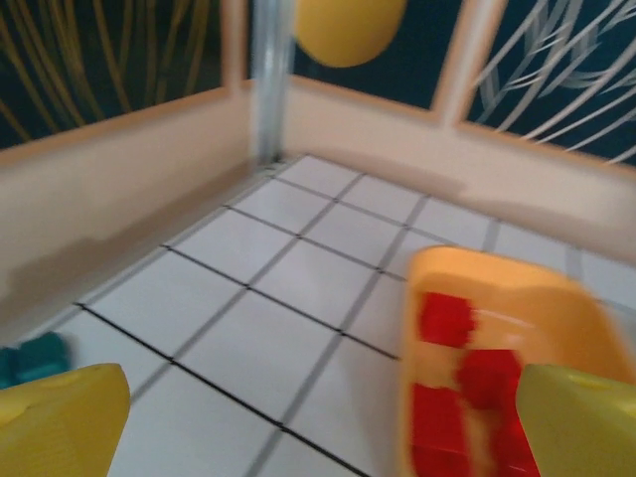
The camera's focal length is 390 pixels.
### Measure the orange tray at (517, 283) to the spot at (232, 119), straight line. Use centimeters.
41.9

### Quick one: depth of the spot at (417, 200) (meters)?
0.554

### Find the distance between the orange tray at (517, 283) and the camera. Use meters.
0.358

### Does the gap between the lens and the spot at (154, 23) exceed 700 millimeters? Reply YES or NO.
NO

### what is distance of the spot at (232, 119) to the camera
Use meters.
0.555

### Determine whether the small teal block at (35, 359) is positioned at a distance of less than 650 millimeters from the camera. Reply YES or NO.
YES

